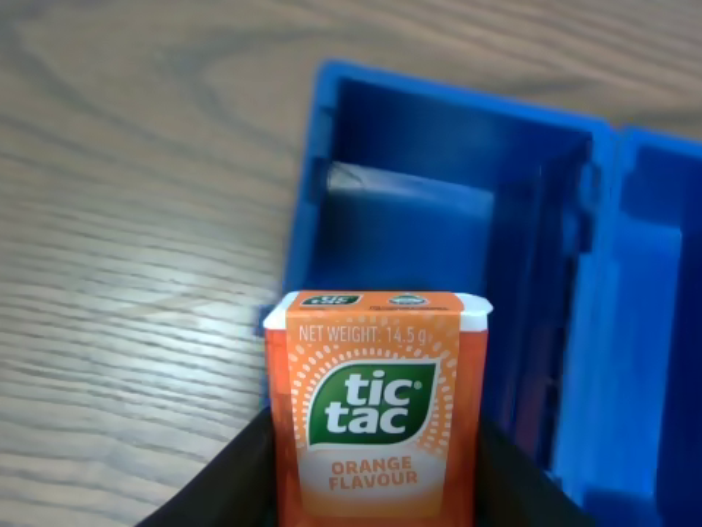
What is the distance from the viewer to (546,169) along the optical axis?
0.184 meters

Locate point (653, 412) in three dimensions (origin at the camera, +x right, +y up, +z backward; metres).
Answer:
(0.149, -0.073, -0.226)

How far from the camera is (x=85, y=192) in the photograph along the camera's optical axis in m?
0.217

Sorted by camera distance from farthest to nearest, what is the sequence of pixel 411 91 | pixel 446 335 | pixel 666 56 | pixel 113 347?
pixel 666 56, pixel 113 347, pixel 411 91, pixel 446 335

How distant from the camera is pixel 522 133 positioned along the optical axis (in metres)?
0.168

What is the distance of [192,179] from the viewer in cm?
22.4

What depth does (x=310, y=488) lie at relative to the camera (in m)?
0.082

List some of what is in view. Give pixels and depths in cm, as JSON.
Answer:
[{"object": "orange candy box", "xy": [379, 410], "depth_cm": 7.9}]

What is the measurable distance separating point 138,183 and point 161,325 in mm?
66

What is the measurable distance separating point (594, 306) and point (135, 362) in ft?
0.617

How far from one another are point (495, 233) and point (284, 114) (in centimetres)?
11.6

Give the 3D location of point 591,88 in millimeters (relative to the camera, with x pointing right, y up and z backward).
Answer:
(132, 96, -254)

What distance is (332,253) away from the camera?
222 mm

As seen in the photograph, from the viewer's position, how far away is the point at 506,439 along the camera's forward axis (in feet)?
0.251

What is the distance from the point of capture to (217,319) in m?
0.220

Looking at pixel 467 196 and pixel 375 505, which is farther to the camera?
pixel 467 196

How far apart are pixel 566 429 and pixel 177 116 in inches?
8.18
